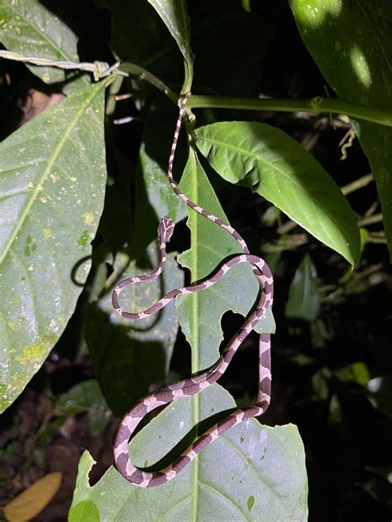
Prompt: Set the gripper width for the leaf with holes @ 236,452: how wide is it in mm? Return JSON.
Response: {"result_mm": 104}

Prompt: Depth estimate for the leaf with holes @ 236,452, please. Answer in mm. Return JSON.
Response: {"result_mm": 387}

